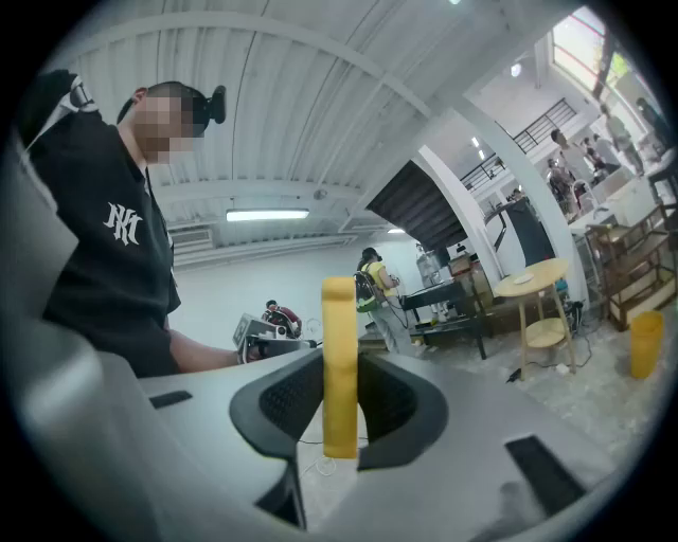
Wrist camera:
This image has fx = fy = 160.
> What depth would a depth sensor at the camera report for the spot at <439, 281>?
~2.62 meters
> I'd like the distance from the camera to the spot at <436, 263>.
~2.76 meters
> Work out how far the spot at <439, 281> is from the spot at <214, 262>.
~4.11 meters
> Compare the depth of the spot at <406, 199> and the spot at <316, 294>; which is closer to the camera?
the spot at <406, 199>
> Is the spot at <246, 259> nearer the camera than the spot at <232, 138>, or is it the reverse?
the spot at <232, 138>
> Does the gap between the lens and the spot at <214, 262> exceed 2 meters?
yes
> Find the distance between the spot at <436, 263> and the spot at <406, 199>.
~1.35 meters
